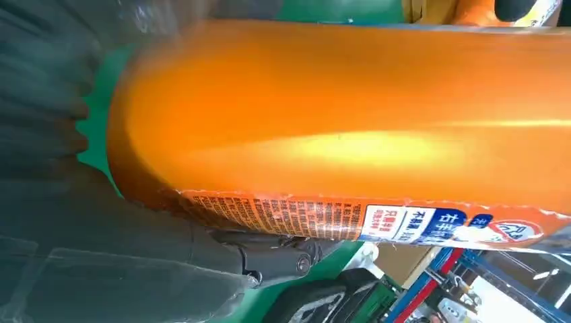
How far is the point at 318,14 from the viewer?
0.902ft

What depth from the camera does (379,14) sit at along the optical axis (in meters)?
0.331

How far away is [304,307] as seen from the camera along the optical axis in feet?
1.726

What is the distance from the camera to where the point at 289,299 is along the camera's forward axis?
0.531 m

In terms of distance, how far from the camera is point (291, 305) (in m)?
0.522

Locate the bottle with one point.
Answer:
(349, 114)

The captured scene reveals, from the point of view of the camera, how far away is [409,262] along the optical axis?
0.820 metres
